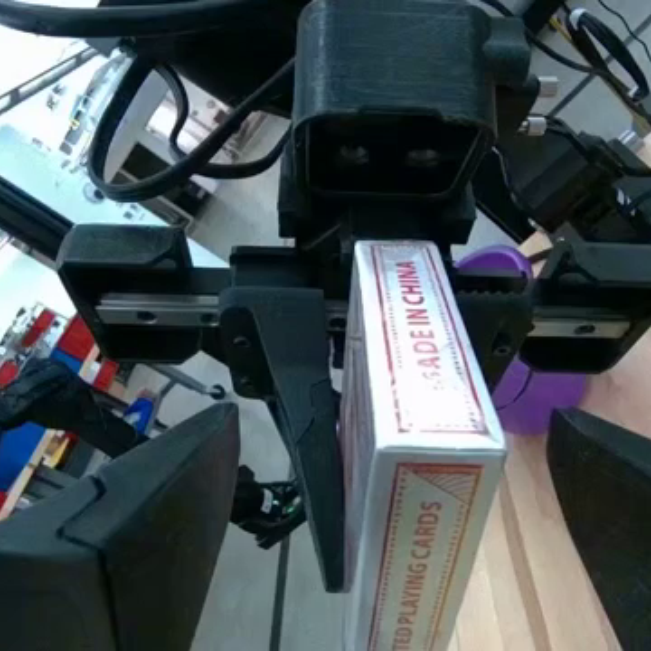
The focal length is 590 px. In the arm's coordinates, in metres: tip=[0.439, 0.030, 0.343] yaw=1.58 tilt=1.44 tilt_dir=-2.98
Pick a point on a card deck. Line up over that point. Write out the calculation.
Card deck: at (416, 434)
Going straight down, the gripper lands at: (399, 429)
Error right in the image ≈ 0.013 m
Error up in the image ≈ -0.021 m
Image right, in the arm's axes = (cos(yaw), sin(yaw)) = (cos(1.58), sin(1.58)) = (-0.009, 1.000)
Image up, in the arm's axes = (-sin(yaw), cos(yaw)) = (-1.000, -0.009)
Move = error right * image right + error up * image up = 0.013 * (-0.009, 1.000) + (-0.021) * (-1.000, -0.009) = (0.021, 0.013) m
New position = tip + move = (0.439, 0.030) + (0.021, 0.013) = (0.460, 0.043) m
Length of the move = sqrt(0.021^2 + 0.013^2) = 0.025 m
Already lined up (within 0.02 m)? 0.025 >= 0.02, so no
